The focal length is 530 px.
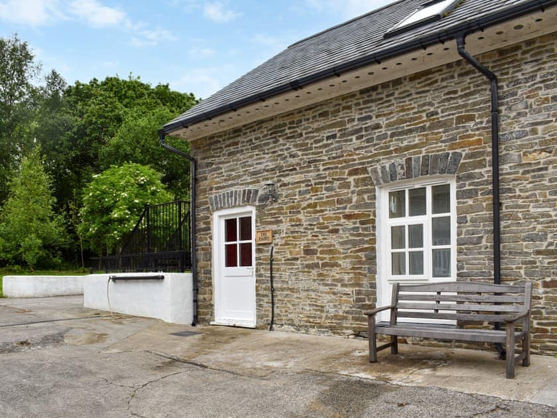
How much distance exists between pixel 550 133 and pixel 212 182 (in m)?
6.07

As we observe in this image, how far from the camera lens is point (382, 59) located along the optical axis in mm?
6977

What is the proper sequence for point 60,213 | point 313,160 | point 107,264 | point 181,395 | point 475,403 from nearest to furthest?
point 475,403
point 181,395
point 313,160
point 107,264
point 60,213

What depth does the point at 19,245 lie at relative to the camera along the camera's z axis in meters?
21.8

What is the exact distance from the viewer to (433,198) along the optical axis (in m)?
7.12

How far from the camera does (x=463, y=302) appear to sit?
6242 mm

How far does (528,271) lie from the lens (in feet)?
20.1

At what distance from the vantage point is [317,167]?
8.45 metres

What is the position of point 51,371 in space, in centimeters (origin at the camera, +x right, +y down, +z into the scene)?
(-273, 196, 640)

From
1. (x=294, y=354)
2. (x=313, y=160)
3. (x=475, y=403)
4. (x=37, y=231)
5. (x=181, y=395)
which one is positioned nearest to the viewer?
(x=475, y=403)

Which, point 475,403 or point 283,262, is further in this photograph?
point 283,262

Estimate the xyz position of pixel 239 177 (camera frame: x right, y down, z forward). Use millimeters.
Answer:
(-723, -577, 9758)

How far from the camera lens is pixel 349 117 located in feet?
26.5

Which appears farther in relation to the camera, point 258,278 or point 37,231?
point 37,231

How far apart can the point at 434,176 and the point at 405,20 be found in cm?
272

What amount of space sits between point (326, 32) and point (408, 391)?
8995 millimetres

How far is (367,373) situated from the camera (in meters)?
5.76

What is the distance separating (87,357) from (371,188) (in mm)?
4597

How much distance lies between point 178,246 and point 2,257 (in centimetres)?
1507

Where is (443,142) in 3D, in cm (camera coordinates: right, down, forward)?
(215, -87, 695)

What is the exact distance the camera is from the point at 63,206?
30.6 metres

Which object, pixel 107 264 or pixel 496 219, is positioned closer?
pixel 496 219

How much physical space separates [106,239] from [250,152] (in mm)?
13318
